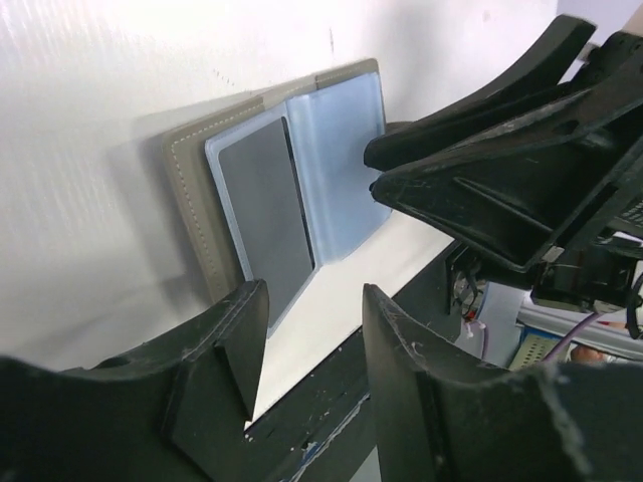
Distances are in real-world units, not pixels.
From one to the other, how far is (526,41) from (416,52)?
284 millimetres

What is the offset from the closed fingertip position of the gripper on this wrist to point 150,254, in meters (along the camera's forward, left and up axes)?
(0.003, 0.064, 0.012)

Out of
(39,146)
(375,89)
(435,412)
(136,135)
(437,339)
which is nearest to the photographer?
(435,412)

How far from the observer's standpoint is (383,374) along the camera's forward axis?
0.078 meters

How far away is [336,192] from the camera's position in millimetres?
222

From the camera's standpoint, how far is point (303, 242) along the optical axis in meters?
0.207

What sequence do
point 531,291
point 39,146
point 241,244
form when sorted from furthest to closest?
point 531,291
point 241,244
point 39,146

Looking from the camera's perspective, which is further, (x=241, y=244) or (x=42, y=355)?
(x=241, y=244)

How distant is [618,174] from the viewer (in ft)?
0.520

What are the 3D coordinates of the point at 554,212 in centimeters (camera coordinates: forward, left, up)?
(17.6, -10.3, 1.5)

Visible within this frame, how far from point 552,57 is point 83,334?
0.236 m

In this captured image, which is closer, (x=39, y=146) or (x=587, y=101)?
(x=39, y=146)

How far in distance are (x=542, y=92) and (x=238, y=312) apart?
183 mm

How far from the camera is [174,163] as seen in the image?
0.138 meters

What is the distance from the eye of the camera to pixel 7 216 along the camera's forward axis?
11.5cm

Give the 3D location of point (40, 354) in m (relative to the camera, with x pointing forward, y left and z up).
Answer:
(0.129, 0.095, -0.037)

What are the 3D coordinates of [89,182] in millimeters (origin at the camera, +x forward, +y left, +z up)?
(130, 79, 21)

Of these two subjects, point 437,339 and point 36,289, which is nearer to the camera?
point 437,339

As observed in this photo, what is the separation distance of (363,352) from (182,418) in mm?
255

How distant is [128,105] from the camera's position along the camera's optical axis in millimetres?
135

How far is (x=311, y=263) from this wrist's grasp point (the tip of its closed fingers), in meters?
0.069

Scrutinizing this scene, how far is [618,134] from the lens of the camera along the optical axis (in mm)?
156

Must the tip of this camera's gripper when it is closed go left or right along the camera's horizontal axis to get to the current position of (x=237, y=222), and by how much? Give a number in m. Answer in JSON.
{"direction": "left", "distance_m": 0.031}

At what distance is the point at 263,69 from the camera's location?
0.177 metres

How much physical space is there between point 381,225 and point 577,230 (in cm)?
13.2

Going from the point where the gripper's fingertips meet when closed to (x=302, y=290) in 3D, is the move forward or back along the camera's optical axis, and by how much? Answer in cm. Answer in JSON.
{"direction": "forward", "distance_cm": 6.2}

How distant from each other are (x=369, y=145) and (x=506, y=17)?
0.305m
